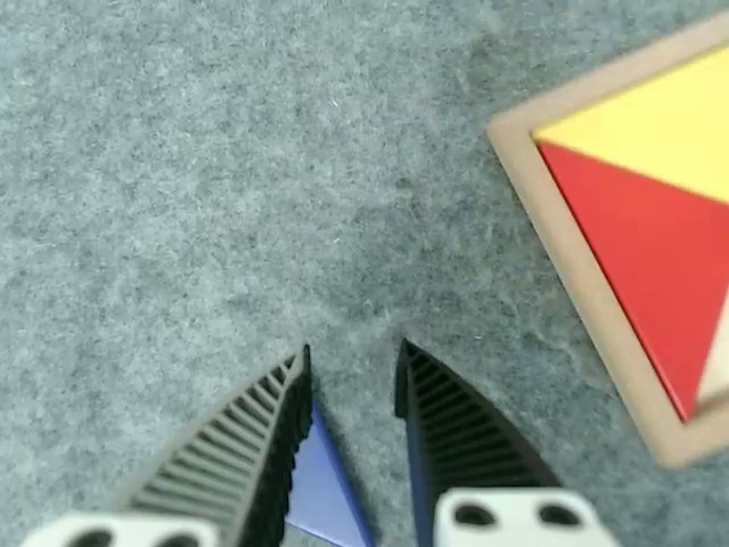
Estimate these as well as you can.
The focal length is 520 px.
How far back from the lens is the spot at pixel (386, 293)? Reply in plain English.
Maybe 7.2 inches.
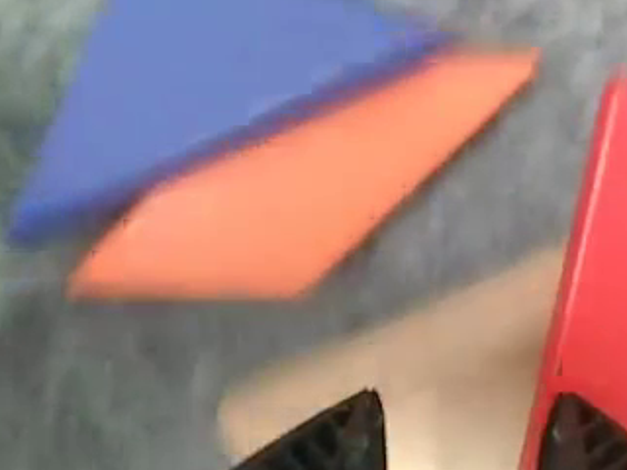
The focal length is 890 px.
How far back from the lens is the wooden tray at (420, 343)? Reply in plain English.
Maybe 5.7 inches.
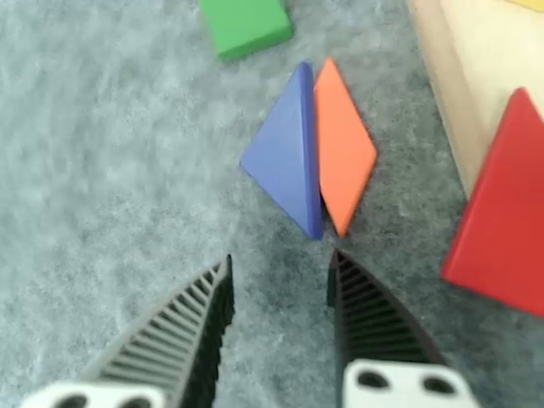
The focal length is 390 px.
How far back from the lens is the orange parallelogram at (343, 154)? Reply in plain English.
Maybe 5.3 inches.
